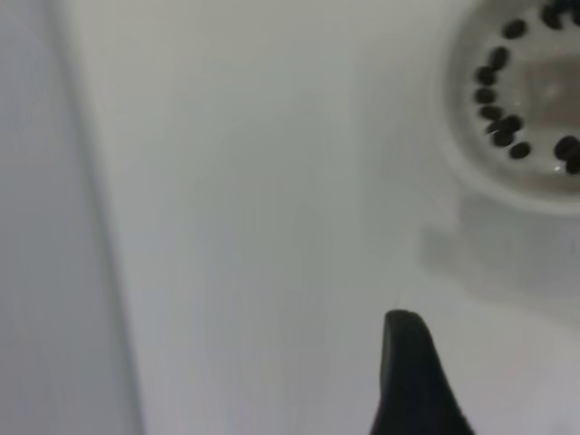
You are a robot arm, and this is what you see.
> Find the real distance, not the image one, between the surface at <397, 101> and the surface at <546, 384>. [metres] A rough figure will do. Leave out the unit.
0.17
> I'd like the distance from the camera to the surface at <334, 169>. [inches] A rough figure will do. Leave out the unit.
12
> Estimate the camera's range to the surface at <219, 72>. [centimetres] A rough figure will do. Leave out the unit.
35
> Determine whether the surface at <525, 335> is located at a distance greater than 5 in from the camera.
yes
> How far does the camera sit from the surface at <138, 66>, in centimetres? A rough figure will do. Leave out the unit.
38
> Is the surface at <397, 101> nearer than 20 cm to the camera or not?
no
